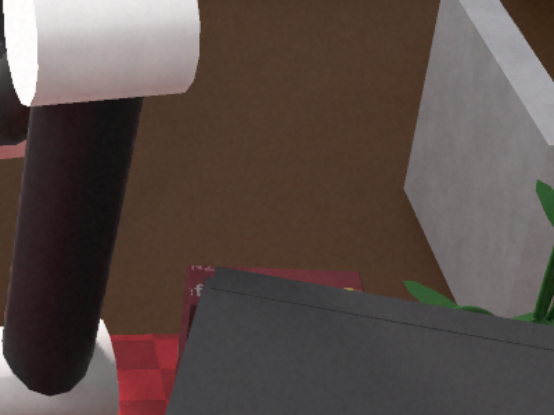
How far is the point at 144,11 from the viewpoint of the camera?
25.11 inches

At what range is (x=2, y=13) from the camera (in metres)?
2.510

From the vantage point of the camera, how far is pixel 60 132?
67.9 centimetres

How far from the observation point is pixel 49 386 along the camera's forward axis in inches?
31.90

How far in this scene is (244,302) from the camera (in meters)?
0.740

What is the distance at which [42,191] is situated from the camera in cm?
70.9

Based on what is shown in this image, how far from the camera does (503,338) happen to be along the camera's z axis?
2.428 ft

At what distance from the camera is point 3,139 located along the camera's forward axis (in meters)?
1.008
